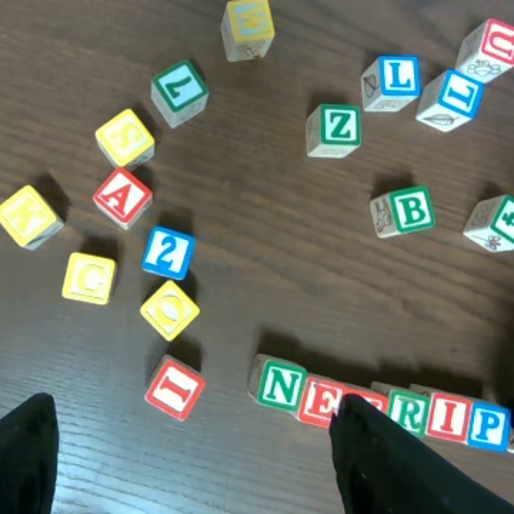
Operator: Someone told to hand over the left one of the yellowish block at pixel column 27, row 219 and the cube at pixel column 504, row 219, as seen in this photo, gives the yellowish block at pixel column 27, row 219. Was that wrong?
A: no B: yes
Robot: A
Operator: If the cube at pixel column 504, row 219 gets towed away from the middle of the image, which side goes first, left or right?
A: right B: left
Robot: A
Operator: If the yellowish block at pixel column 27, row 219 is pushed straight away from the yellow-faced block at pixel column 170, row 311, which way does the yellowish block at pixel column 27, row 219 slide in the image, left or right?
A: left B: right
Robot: A
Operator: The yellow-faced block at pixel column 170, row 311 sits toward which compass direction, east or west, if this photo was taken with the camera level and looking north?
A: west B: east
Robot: A
